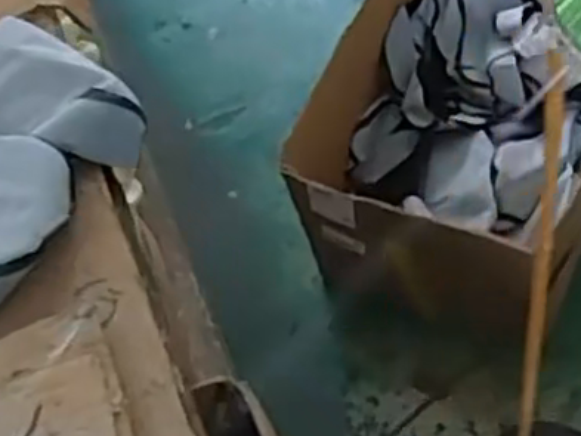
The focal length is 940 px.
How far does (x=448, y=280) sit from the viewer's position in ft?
4.571

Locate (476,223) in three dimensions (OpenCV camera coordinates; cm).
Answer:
(29.2, 1.0, 146.5)

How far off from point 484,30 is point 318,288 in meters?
0.543

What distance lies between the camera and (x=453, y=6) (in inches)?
65.87

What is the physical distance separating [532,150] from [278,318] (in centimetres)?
51.1

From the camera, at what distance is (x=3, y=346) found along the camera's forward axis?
798 millimetres

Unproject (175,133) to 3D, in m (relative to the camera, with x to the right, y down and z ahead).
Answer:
(-0.225, -0.167, 1.907)

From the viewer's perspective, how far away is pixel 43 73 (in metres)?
1.008

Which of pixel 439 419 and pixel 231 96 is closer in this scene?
pixel 439 419

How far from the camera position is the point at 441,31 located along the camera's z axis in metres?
1.665

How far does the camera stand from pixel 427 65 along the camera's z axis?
1.645 metres

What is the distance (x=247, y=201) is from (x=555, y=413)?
68.7 cm

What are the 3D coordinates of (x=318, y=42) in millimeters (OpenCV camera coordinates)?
(60, -372, 1998)

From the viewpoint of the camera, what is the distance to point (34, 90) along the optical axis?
1.026 metres

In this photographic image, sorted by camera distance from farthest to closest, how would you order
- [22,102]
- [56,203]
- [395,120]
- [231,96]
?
1. [231,96]
2. [395,120]
3. [22,102]
4. [56,203]

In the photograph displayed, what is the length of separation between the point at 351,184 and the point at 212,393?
502 millimetres

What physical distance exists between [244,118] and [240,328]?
0.508 m

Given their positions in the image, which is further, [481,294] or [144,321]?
[481,294]

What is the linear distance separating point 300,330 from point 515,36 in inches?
24.64

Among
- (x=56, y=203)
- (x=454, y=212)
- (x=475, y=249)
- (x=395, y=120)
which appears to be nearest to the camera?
(x=56, y=203)

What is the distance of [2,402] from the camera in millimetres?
774

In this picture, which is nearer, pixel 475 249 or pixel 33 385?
pixel 33 385

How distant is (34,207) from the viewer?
0.846 meters
